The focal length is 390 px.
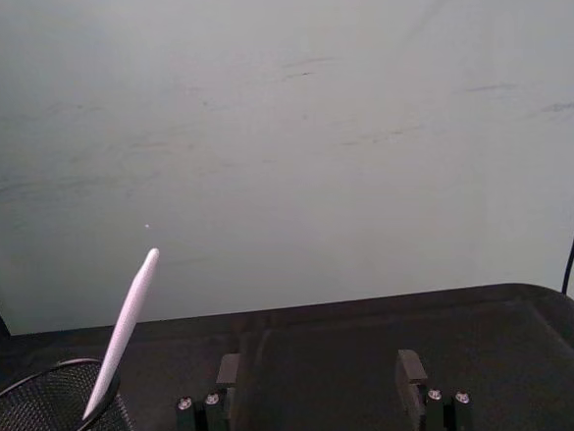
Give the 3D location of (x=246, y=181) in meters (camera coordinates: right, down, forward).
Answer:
(-0.076, -0.065, 0.733)

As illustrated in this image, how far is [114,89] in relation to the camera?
69.9cm

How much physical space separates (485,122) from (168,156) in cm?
57.2

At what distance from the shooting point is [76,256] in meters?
0.821

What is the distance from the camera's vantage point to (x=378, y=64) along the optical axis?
2.122 feet

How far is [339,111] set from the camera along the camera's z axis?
0.678 meters

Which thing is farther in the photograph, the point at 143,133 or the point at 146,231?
the point at 146,231

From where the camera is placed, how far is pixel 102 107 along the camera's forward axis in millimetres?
711

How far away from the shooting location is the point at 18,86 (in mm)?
712

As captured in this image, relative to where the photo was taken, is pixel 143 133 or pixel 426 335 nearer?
pixel 426 335

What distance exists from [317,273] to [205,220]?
0.814ft

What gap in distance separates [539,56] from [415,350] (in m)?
0.547

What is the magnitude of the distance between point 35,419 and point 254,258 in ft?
1.803

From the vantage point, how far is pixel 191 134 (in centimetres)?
71.3

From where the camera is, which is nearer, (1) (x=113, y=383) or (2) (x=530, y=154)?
(1) (x=113, y=383)

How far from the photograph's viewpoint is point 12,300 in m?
0.874

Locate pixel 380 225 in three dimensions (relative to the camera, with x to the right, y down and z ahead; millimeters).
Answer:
(179, 19, 740)
